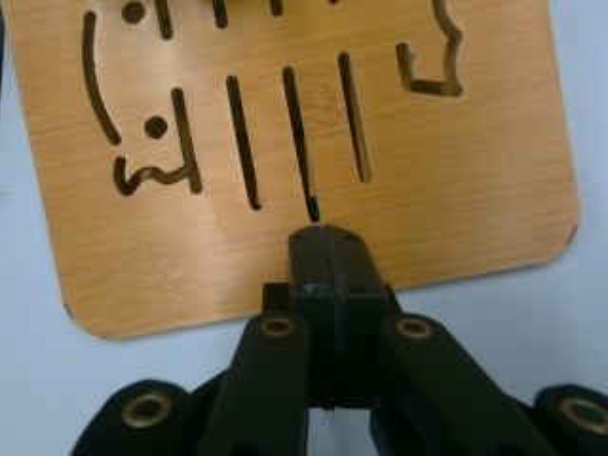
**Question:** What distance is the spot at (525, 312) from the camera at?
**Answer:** 10.8 cm

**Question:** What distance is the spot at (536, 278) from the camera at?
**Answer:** 11.0 cm

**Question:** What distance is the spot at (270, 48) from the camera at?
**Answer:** 11.5 cm

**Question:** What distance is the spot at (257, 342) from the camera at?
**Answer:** 6.3 cm

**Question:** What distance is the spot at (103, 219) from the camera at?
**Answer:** 11.1 cm

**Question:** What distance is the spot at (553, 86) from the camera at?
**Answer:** 11.2 cm

